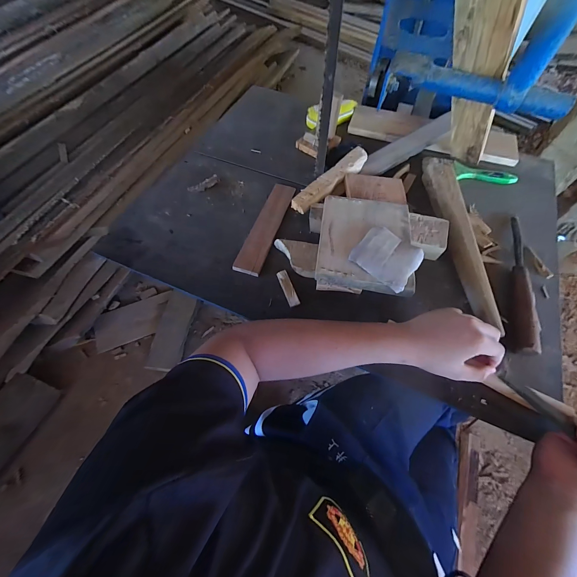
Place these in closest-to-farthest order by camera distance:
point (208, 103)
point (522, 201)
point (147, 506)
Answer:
point (147, 506) < point (522, 201) < point (208, 103)

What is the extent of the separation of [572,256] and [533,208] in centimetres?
113.0

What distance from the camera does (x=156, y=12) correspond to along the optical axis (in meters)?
1.070

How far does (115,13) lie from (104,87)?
0.321 m

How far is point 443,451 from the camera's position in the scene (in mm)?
677

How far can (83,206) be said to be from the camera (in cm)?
102.2

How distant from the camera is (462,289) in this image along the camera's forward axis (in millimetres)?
469

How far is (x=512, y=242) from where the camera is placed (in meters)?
0.511

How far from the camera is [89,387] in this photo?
1116 millimetres

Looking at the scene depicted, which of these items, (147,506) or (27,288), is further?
(27,288)

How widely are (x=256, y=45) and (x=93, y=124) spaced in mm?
1017

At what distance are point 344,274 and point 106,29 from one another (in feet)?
4.330

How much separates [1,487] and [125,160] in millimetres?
1209

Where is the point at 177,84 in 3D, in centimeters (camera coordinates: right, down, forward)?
(-47.2, -87.3, 117.4)

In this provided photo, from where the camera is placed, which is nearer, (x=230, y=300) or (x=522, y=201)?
(x=230, y=300)

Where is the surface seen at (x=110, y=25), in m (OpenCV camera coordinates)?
(-0.649, -0.960, 1.004)

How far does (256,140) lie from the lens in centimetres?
64.5

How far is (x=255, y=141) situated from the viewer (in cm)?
64.4

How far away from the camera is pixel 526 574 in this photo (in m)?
0.299

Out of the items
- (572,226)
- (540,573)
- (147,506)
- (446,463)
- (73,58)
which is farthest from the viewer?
(572,226)

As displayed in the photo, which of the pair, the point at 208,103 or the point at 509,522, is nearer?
the point at 509,522

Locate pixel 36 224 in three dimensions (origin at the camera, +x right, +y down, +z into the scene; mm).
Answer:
(-857, -219, 937)

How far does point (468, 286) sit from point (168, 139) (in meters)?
1.313
